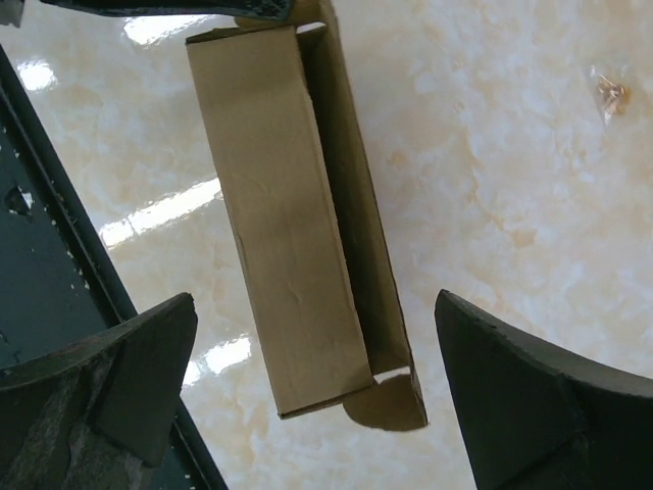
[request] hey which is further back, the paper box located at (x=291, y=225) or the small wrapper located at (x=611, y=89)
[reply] It would be the small wrapper.
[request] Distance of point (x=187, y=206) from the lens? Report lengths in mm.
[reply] Estimated at 270 mm.
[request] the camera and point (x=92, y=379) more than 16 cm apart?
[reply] no
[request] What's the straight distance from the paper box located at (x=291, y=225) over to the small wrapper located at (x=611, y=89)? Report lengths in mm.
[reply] approx 272 mm
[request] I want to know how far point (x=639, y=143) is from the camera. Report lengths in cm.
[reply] Depth: 29.9 cm.
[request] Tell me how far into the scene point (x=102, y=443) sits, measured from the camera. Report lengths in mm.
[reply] Depth: 85 mm.
